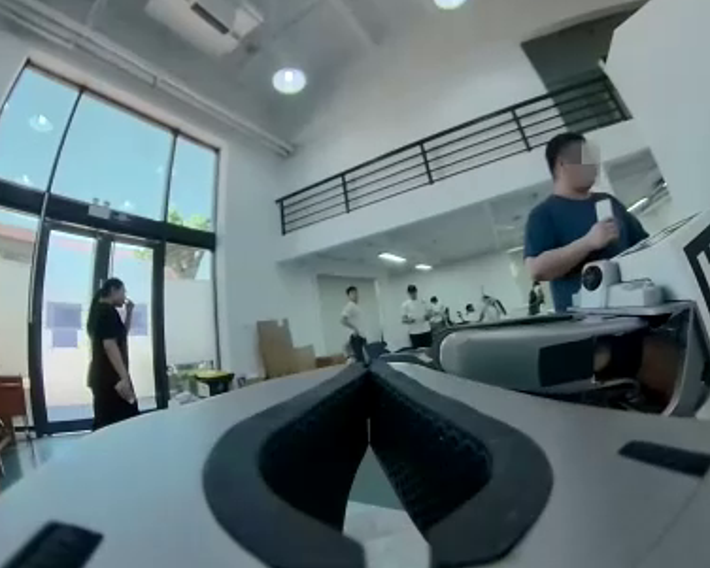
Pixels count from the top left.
From the viewpoint of this photo, point column 395, row 102 is 4.45 meters away.
Measured from the camera, the closer of point column 480, row 265 and point column 461, row 76 is point column 461, row 76.
Comparing how far point column 388, row 117 and point column 289, row 167 are from the camera, the farther is point column 289, row 167.
Looking through the camera, point column 121, row 131 is about 3.17 meters away.
The range from the camera to point column 582, row 44 is 2.96 meters.
A straight line from point column 480, row 265 to point column 121, row 131 would be 8.62 meters long.
